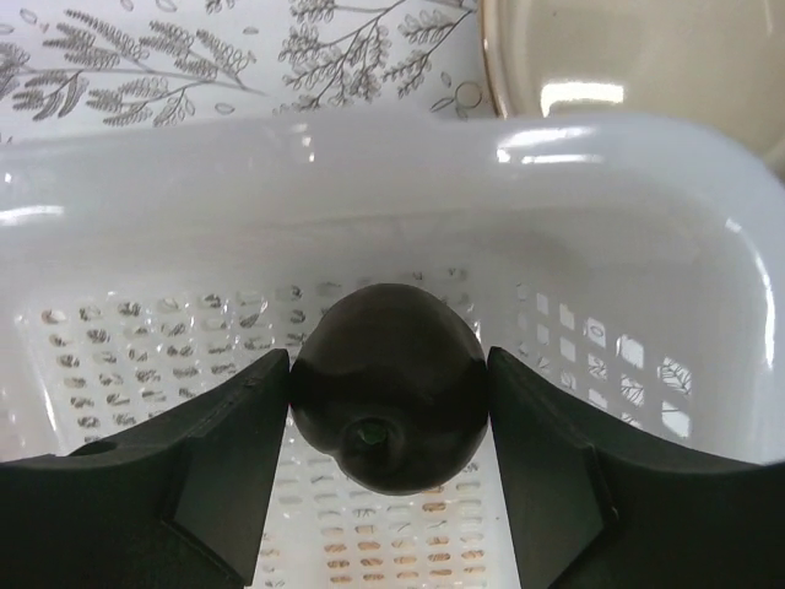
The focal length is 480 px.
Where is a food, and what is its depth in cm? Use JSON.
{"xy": [390, 373], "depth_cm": 12.5}
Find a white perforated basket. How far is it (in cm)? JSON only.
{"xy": [126, 242], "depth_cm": 17.7}
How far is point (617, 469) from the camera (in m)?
0.064
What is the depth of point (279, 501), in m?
0.215
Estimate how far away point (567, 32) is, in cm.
15.8
